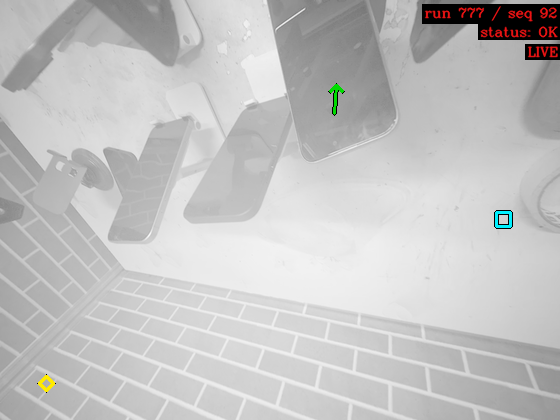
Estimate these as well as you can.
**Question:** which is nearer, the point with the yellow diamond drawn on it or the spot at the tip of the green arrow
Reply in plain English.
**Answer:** Going with the spot at the tip of the green arrow.

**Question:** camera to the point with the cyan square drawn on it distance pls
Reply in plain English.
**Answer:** It's roughly 27.4 centimeters from the lens.

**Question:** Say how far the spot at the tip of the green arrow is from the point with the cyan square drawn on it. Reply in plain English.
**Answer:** Straight line: 28.5 centimeters.

